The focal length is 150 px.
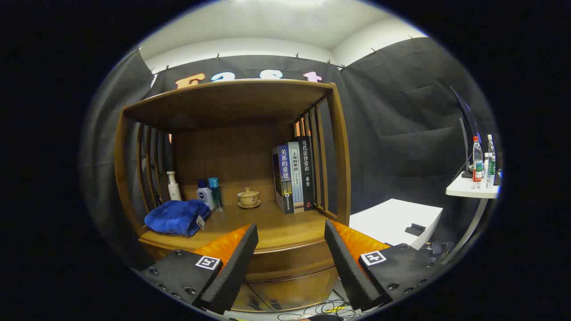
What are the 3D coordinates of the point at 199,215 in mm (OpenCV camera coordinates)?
(-268, 165, 348)

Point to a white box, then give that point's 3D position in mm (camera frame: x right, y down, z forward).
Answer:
(393, 220), at (468, 282, 492)

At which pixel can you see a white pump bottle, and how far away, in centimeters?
(173,187), 41.7 centimeters

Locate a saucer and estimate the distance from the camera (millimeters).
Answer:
(250, 207), 515 millimeters

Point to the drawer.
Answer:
(290,262)

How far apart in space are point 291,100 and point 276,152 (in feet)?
0.666

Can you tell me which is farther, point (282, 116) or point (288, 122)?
point (288, 122)

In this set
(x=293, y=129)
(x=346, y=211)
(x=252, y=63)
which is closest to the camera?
(x=346, y=211)

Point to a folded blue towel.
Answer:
(176,217)

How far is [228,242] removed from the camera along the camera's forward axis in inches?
4.01

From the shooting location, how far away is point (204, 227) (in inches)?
13.39

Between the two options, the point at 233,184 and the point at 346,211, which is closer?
the point at 346,211

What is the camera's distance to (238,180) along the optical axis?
1.951ft

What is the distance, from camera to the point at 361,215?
0.638m

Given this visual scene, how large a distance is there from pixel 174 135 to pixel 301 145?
22.29 inches

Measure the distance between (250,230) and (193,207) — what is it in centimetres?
31.9

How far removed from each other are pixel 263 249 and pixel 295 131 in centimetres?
53.5

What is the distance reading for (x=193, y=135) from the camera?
0.536 m

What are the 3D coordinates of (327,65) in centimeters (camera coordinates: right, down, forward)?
(40.4, -124.0, 115.2)

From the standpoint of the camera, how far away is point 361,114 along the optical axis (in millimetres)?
1128

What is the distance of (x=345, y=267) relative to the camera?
0.225 ft

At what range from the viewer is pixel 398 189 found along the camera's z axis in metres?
0.913
